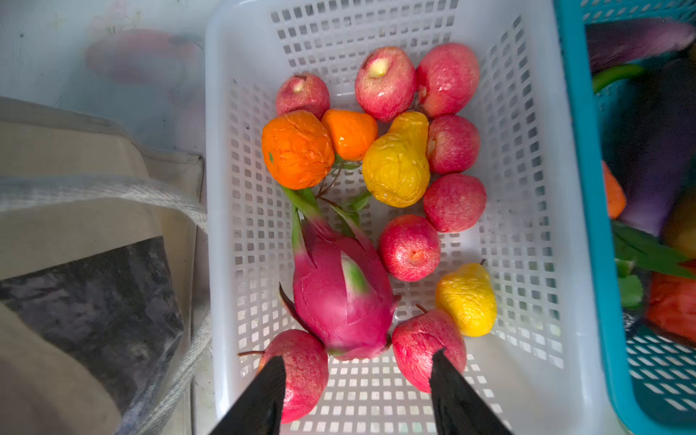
Query: If a spotlight sweeping sideways lit the orange at (295, 141) first and then the yellow fruit at (465, 296), which way was it moving, right or left?
Result: Right
Query: From the camera's perspective, is 'to the left of the yellow fruit at (465, 296)' a wrong description of where the orange at (295, 141) is?
Result: No
Query: If this photo were rotated 90 degrees counterclockwise, would the white basket at (535, 364) end up nearer the bottom or top?
Result: Top
Query: Scanning upward from the bottom edge of the image, which of the yellow fruit at (465, 296) or the orange at (295, 141) do you hit first?
Result: The yellow fruit
